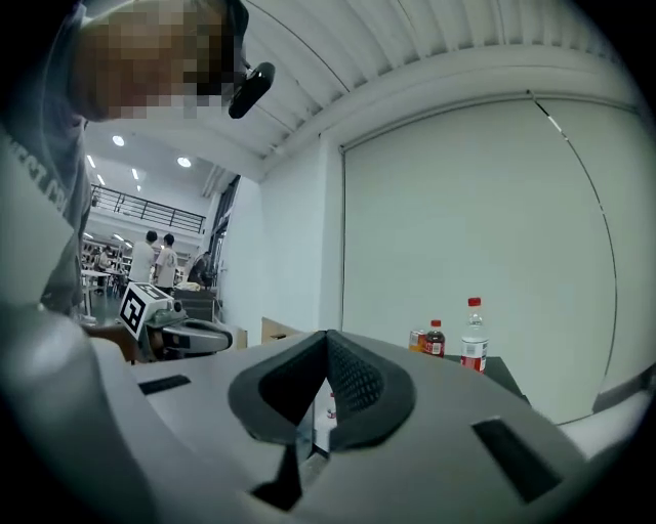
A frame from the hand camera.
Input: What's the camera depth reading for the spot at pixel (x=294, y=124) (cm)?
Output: It's 130.5 centimetres away.
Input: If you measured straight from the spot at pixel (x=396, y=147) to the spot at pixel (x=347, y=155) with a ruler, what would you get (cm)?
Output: About 45.4 centimetres.
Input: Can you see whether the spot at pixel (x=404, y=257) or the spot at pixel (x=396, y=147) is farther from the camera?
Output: It would be the spot at pixel (x=396, y=147).
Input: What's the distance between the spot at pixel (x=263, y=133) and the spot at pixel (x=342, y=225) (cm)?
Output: Around 147.3 centimetres, point to point.
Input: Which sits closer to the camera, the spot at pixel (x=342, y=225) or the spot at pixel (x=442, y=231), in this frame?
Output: the spot at pixel (x=442, y=231)
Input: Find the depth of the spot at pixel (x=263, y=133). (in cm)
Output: Roughly 140.8 centimetres.
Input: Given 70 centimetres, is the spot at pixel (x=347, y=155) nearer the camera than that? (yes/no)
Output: no
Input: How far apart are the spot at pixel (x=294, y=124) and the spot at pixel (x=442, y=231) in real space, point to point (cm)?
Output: 169.5 centimetres
